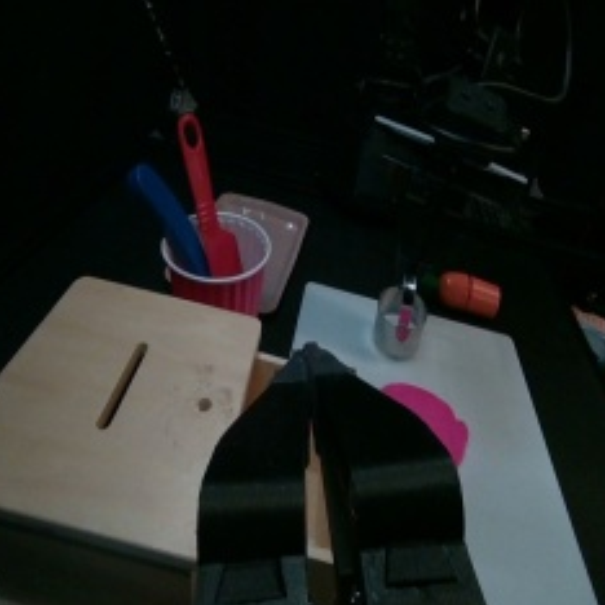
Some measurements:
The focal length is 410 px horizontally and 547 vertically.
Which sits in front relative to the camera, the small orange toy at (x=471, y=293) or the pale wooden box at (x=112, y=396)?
the pale wooden box
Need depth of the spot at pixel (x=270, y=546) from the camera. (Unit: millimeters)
66 millimeters
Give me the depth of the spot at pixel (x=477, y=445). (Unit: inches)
17.1 inches
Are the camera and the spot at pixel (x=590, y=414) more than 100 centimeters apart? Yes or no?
no
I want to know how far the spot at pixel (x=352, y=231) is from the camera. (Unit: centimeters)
69.2 centimeters
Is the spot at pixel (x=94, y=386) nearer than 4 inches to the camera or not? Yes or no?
no
